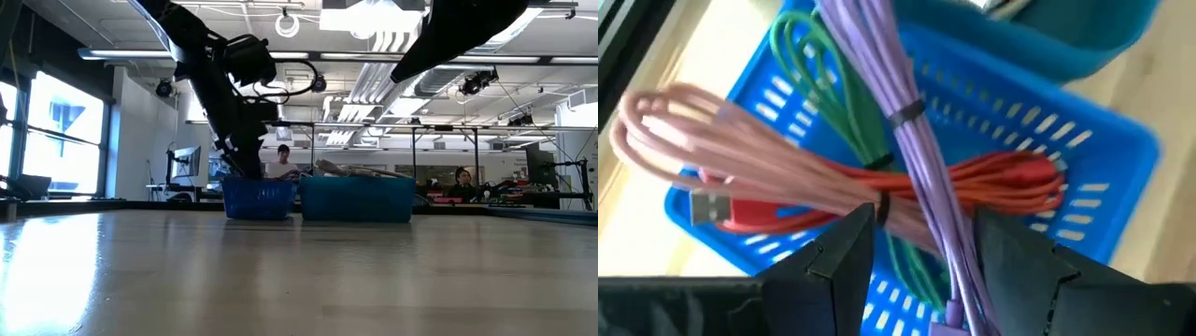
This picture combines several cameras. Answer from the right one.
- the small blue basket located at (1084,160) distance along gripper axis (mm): 31
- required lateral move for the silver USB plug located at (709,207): left
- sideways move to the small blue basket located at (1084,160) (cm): right: 7.2
